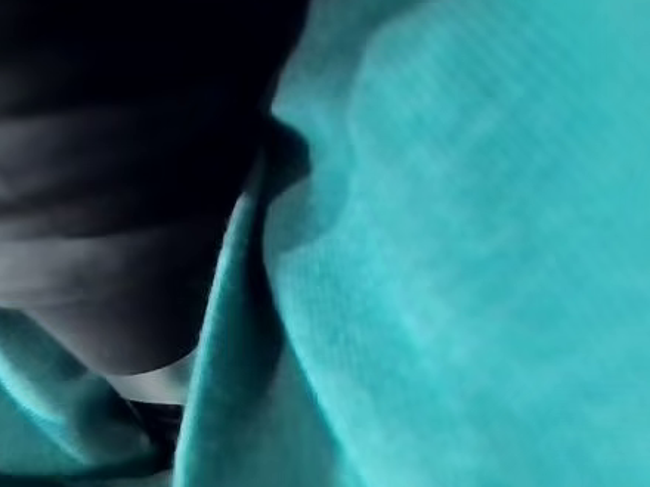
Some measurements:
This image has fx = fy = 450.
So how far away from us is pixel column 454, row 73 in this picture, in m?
0.047 meters from the camera.
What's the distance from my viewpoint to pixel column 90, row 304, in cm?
Roughly 6.6 centimeters from the viewpoint.
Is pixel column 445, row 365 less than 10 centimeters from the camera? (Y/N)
Y.
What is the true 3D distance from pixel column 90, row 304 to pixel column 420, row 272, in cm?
My estimate is 5.0 centimeters.
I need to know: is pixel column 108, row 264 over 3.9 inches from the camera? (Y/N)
N.
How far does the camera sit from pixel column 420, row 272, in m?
0.052 meters, roughly.
